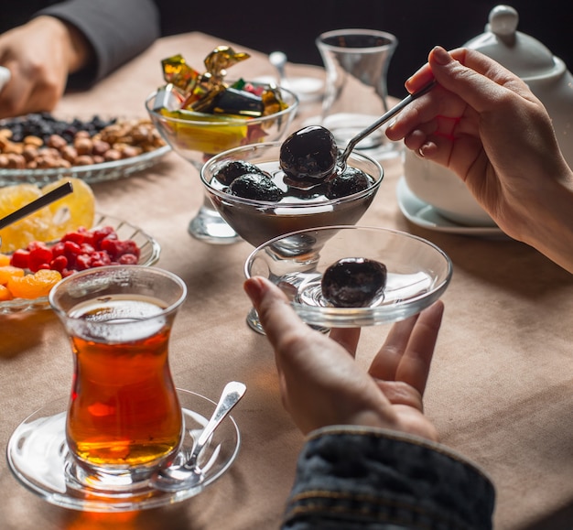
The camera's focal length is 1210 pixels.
1. Please estimate the real-world length of the glass tea cup at column 121, row 372, taking its longest visible dimension. Measure in millimeters.
About 103 mm.
2. What's the physical length of the small glass dish at column 345, row 242 in millimeters?
About 110 mm.
3. Can you estimate how wide the glass bowl with preserve at column 289, row 187 actually is in millimeters?
About 110 mm.
4. Determine the physical width of the glass candy bowl at column 211, row 145. Measure in millimeters.
About 84 mm.
5. how long the glass saucer at column 56, row 460 in real life
Measure in millimeters.
About 108 mm.
6. Distance, the glass tea cup at column 121, row 372 to the glass saucer at column 56, row 460 in millimeters?
About 61 mm.
7. What's the camera's distance to the glass saucer at column 56, row 460 in millimeters?
About 573 mm.
8. Can you estimate how far the glass bowl with preserve at column 289, row 187 is from the glass candy bowl at column 211, row 145 in millimeters?
About 125 mm.
